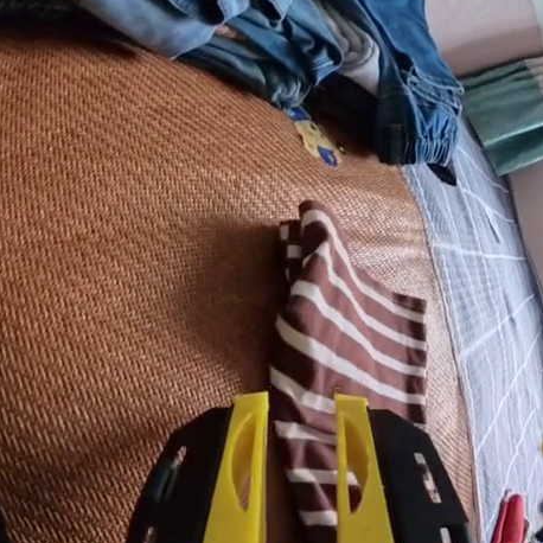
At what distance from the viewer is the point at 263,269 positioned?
1.061 ft

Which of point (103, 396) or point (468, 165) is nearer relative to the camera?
point (103, 396)

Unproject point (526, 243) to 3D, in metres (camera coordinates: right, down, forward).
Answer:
(1.763, -0.346, 1.994)

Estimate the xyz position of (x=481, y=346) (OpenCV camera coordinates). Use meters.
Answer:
(0.563, 0.165, 0.770)

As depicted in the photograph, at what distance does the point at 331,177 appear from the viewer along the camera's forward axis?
45.9 cm

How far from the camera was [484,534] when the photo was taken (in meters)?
0.55

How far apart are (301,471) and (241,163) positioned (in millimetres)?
306

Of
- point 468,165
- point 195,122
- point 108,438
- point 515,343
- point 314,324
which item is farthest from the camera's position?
point 468,165

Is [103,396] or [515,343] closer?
[103,396]

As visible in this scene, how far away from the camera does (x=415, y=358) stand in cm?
44.4

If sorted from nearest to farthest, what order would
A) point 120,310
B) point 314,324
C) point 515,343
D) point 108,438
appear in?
point 108,438 < point 120,310 < point 314,324 < point 515,343

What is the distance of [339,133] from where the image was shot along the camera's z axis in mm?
550

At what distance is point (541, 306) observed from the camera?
1912 mm

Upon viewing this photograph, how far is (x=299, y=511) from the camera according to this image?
0.24m

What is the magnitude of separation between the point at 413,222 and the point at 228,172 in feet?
1.35

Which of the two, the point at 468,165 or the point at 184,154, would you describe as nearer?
the point at 184,154

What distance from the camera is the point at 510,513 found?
639 millimetres

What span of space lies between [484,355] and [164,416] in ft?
2.85

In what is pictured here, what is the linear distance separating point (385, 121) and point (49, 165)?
0.47 metres

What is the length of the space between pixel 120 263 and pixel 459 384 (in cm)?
66.2

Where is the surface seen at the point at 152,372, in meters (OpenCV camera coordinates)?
(-0.085, 0.066, 0.219)

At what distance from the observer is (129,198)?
257 mm

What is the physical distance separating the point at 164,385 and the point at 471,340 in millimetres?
745
